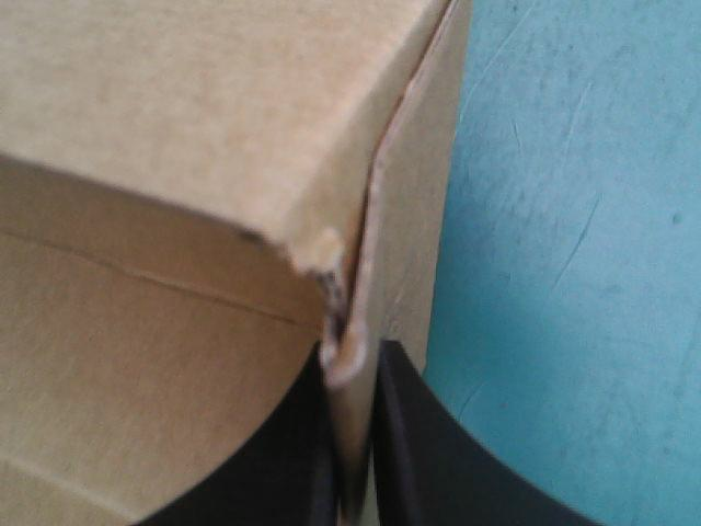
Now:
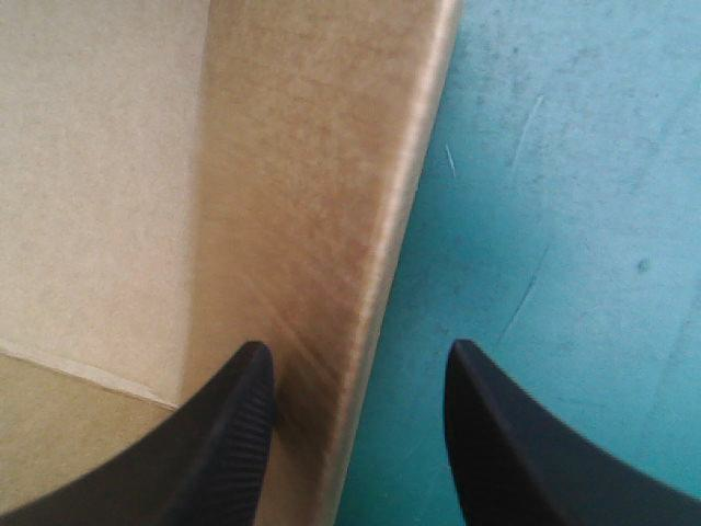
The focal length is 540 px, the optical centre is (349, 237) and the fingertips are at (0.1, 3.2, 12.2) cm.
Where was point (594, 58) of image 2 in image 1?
[631, 53]
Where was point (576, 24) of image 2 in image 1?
[617, 27]
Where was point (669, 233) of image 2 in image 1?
[697, 192]
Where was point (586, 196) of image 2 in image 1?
[628, 160]
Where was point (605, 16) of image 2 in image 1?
[639, 22]
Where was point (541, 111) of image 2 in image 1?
[591, 93]
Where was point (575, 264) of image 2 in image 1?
[620, 217]
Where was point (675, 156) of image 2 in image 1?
[699, 129]
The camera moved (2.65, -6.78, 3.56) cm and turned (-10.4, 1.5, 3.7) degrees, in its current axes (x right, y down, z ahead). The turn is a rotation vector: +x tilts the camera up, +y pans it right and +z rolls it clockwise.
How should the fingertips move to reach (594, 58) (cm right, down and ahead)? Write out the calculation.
Same point in image 1: (631, 53)
Lens distortion: small
Corrected for the turn = (631, 53) rotated by (10.4, -1.5, -3.7) degrees = (620, -81)
Shift in y = -81 − 58 = -139 px
Pixels from centre = -81 − 237 = -318 px
Depth = (focal length × move down − pixels from centre × move ahead) ÷ shift = (540 × (-6.78) − (-318) × 3.56) ÷ (-139) = (-3661.2 − (-1132.08)) ÷ (-139) = -2529.12 ÷ (-139) = 18.2 cm
Right of the camera = (x − centre x) × depth ÷ focal length = (594 − 349) × 18.2 ÷ 540 = 8.3 cm
Down from the camera = (y − centre y) × depth ÷ focal length = (58 − 237) × 18.2 ÷ 540 = -6.0 cm
From the fingertips = (right, down, depth) − fingertips = (8.3, -6.0, 18.2) − (0.1, 3.2, 12.2) = (8.2, -9.2, 6.0) cm
Between the fingers? no
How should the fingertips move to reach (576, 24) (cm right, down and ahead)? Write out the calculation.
Same point in image 1: (617, 27)
Lens distortion: small
Corrected for the turn = (617, 27) rotated by (10.4, -1.5, -3.7) degrees = (606, -111)
Shift in y = -111 − 24 = -135 px
Pixels from centre = -111 − 237 = -348 px
Depth = (focal length × move down − pixels from centre × move ahead) ÷ shift = (540 × (-6.78) − (-348) × 3.56) ÷ (-135) = (-3661.2 − (-1238.88)) ÷ (-135) = -2422.32 ÷ (-135) = 17.9 cm
Right of the camera = (x − centre x) × depth ÷ focal length = (576 − 349) × 17.9 ÷ 540 = 7.5 cm
Down from the camera = (y − centre y) × depth ÷ focal length = (24 − 237) × 17.9 ÷ 540 = -7.1 cm
From the fingertips = (right, down, depth) − fingertips = (7.5, -7.1, 17.9) − (0.1, 3.2, 12.2) = (7.4, -10.3, 5.7) cm
Between the fingers? no
